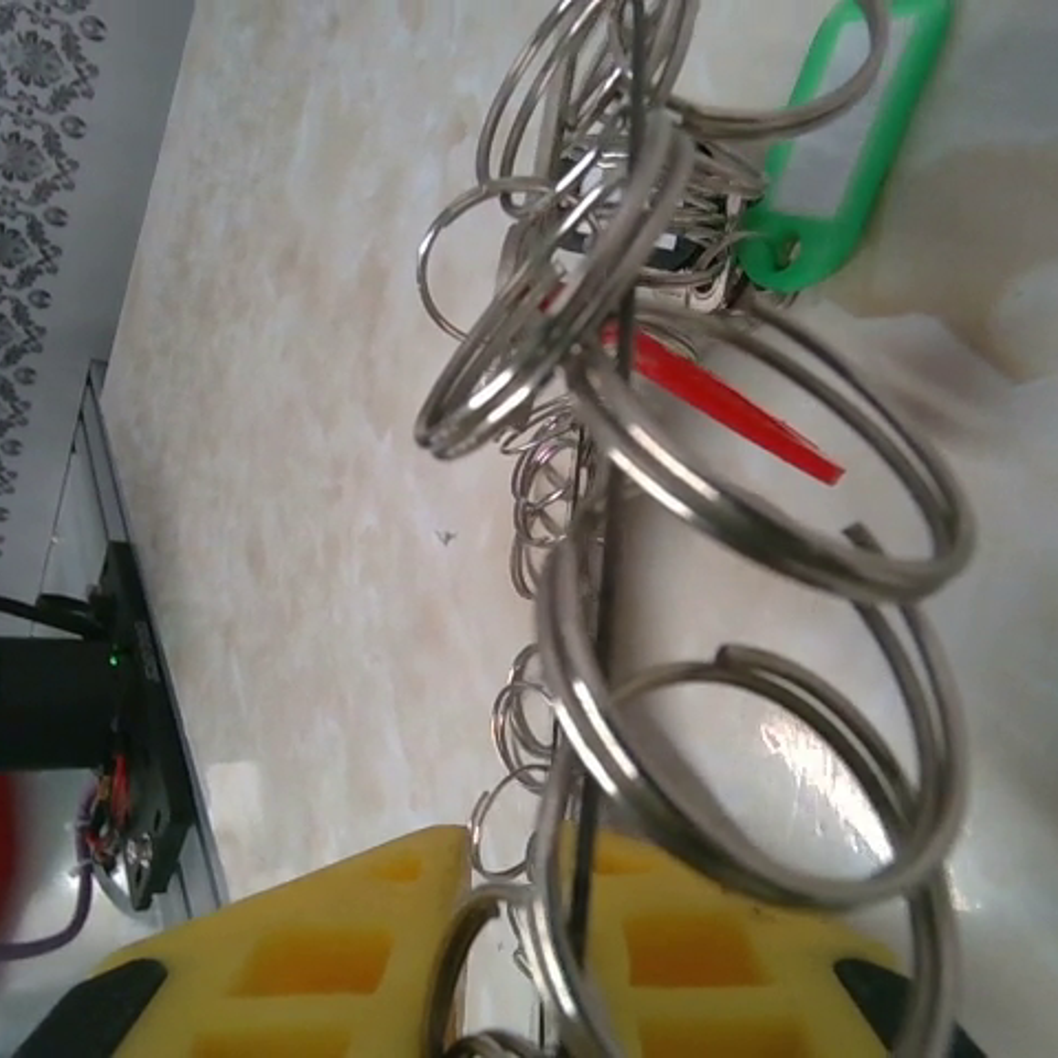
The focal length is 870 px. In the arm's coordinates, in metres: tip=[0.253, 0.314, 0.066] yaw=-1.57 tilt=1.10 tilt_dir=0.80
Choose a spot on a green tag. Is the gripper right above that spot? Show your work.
Green tag: pixel (825, 170)
Spot straight below the gripper: (817, 830)
Gap right in the image ≈ 0.014 m
Gap up in the image ≈ 0.098 m
Image right, in the arm's axes = (cos(yaw), sin(yaw)) = (cos(-1.57), sin(-1.57)) = (0.001, -1.000)
Image up, in the arm's axes = (-sin(yaw), cos(yaw)) = (1.000, 0.001)
Move = gap right · image right + gap up · image up = 0.014 · (0.001, -1.000) + 0.098 · (1.000, 0.001) = (0.098, -0.014) m
Goal = tip + move = (0.253, 0.314) + (0.098, -0.014) = (0.351, 0.300) m
Distance to move = √(0.098² + (-0.014)²) = 0.099 m
Lined up (within 0.02 m)? 0.099 ≥ 0.02, so no
